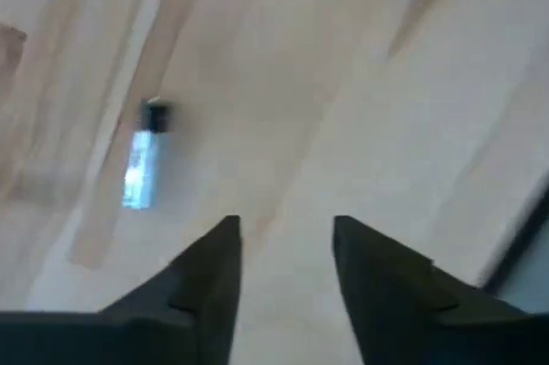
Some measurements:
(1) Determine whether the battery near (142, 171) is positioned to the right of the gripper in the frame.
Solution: Nope
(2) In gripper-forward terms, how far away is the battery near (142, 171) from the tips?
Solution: Around 7.5 cm
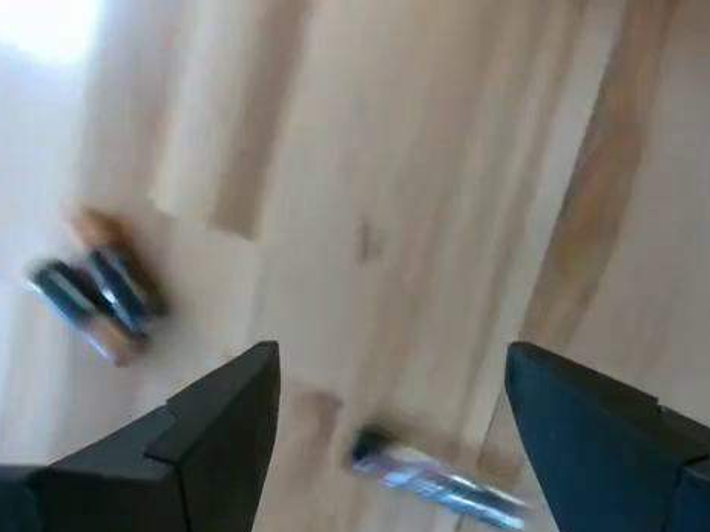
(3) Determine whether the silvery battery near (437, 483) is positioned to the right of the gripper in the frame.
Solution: Yep
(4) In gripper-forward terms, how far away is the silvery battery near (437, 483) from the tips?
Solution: Around 2.3 cm
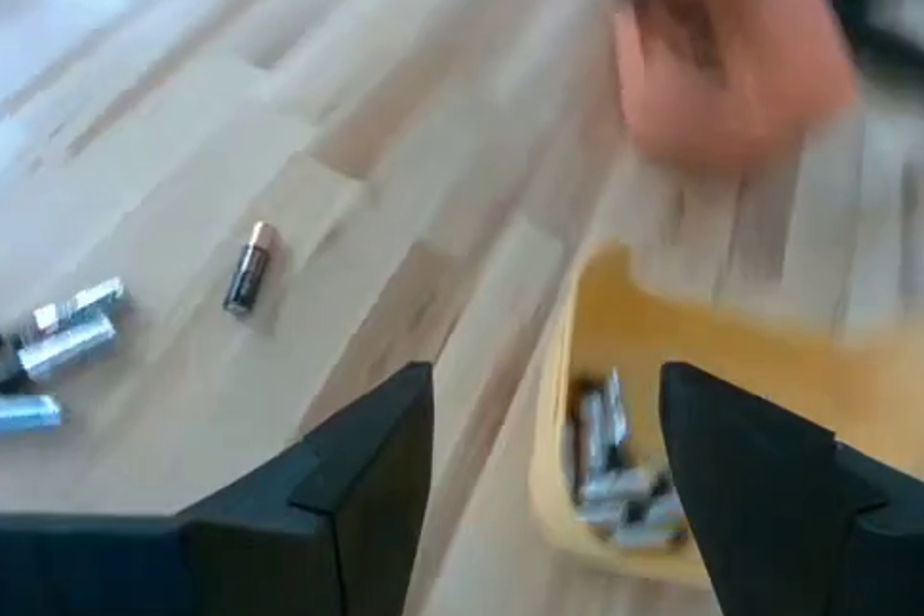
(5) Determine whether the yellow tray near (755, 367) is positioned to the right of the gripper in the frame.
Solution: Yep
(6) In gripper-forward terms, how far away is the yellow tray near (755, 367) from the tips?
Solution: Around 22.6 cm
